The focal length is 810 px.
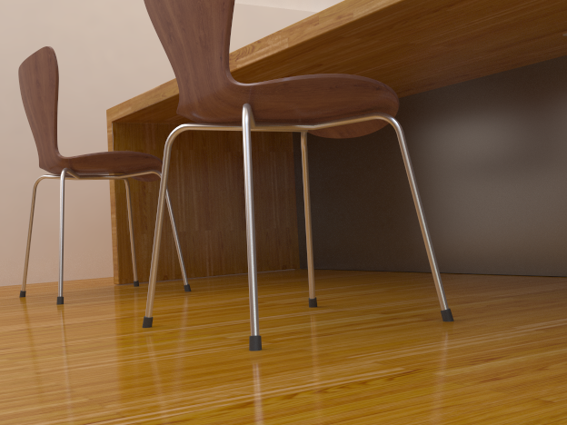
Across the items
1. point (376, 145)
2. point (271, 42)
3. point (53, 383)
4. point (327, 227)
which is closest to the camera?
point (53, 383)

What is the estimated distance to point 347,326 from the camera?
1328mm

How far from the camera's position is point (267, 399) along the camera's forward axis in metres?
0.81

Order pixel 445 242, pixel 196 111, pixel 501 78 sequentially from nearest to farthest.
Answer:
pixel 196 111 → pixel 501 78 → pixel 445 242

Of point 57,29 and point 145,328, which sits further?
point 57,29

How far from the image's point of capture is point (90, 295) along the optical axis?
7.75 feet

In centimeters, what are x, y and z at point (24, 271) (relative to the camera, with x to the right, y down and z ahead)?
(-78, 18, 245)

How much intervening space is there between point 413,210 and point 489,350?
5.05ft

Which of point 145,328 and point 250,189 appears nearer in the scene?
point 250,189

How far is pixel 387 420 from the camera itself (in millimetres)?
691

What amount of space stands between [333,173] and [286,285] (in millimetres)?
716

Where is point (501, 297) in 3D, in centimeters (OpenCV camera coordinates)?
(44, 17, 164)

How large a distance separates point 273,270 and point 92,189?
2.77 ft

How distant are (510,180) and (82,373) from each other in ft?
4.84

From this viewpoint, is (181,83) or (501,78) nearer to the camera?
(181,83)

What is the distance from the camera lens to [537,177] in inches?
82.5

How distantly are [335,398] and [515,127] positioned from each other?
5.03 ft

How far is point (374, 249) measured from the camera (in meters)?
2.71

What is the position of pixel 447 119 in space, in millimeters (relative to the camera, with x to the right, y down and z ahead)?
(488, -277, 2380)

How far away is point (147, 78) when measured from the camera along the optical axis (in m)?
3.46

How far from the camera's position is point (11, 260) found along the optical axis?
10.3 ft

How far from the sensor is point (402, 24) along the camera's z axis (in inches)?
62.8

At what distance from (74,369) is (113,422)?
336 millimetres
